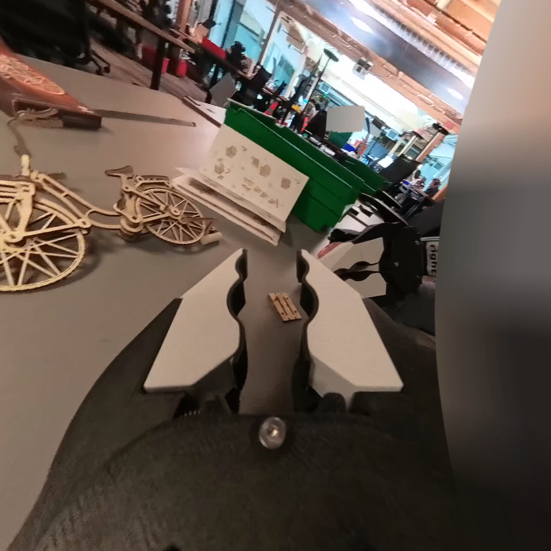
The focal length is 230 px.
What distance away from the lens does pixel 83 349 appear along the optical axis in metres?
0.13

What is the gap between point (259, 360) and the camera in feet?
0.61

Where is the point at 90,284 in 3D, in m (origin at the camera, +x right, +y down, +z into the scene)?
(-0.129, 0.006, 0.161)

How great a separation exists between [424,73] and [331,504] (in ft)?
21.79

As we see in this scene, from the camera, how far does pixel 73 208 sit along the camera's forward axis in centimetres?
17.2

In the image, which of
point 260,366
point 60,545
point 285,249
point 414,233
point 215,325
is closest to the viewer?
point 60,545

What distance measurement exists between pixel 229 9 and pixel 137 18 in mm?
4347

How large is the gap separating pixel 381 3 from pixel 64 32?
17.186 feet

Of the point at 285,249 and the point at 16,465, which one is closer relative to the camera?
the point at 16,465

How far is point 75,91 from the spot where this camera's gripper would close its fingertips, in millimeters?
471

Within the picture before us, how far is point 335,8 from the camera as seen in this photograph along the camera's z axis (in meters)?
4.53

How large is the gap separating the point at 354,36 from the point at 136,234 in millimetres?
6727

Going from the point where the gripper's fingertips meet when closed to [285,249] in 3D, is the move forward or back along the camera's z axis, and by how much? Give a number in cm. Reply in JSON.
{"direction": "forward", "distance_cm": 18.9}

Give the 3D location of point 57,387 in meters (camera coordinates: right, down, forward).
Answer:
(-0.109, 0.056, 0.116)

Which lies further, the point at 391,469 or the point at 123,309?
the point at 123,309

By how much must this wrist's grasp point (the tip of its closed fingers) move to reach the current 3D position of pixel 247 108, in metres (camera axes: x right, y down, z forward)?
(-0.058, -0.323, 0.317)

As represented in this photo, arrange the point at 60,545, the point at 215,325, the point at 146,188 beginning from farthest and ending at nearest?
the point at 146,188 > the point at 215,325 > the point at 60,545

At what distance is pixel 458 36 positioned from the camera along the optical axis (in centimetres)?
403.1

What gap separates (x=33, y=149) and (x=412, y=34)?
251.61 inches

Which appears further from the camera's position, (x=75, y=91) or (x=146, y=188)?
(x=75, y=91)

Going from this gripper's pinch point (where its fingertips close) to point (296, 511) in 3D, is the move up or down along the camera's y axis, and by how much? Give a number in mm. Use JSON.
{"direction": "down", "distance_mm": 56}

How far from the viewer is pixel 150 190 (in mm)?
225

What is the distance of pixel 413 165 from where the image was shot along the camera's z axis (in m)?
1.94

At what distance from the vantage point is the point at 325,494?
0.137ft

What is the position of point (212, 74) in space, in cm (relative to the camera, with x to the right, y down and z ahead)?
(-118.7, -376.5, 433.6)

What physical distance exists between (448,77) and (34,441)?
6.66 meters

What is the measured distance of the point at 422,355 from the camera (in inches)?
2.82
